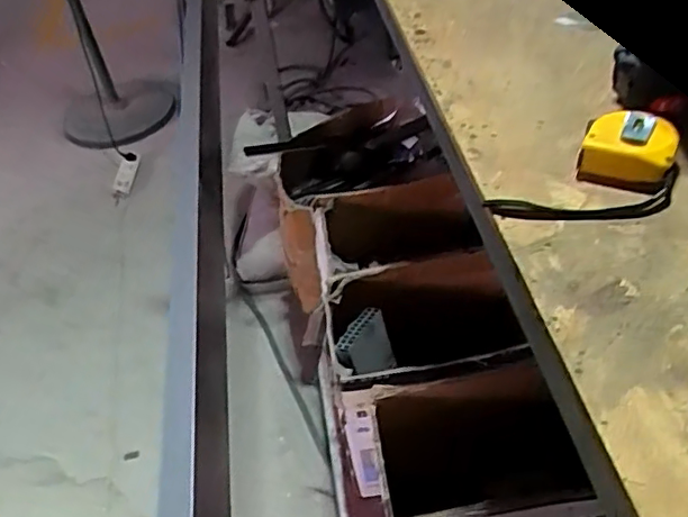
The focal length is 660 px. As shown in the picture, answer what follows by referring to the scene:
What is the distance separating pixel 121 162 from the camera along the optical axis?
225.3 cm

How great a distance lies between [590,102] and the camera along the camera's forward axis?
588 millimetres

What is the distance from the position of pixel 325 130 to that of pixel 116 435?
0.826m

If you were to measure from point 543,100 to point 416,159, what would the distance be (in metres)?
0.847

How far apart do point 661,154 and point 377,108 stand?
1.054 metres

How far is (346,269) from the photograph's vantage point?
103.5 centimetres

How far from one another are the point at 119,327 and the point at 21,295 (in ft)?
1.228

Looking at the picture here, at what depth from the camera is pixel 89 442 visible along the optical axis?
4.899ft

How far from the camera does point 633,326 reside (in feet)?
1.354

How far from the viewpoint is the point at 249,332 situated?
1608mm

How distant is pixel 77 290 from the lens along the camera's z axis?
1.869 meters

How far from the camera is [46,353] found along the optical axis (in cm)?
169.5

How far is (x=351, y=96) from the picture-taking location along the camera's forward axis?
7.375 feet

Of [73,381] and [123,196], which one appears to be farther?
[123,196]

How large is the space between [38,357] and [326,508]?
2.897 feet

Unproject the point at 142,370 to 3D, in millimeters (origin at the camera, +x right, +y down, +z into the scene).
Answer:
(-490, 272, 1601)

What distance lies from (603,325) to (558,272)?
5.1 centimetres

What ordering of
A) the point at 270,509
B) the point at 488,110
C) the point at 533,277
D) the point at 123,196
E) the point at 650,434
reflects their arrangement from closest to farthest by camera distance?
the point at 650,434 < the point at 533,277 < the point at 488,110 < the point at 270,509 < the point at 123,196

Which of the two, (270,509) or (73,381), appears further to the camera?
(73,381)

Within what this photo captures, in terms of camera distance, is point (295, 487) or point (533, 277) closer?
point (533, 277)

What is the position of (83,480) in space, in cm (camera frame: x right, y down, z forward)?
(-55.3, 47.2, 140.2)

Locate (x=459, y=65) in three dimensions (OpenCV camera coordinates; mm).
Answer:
(111, -185, 632)

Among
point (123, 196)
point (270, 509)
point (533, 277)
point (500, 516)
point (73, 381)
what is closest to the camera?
point (533, 277)
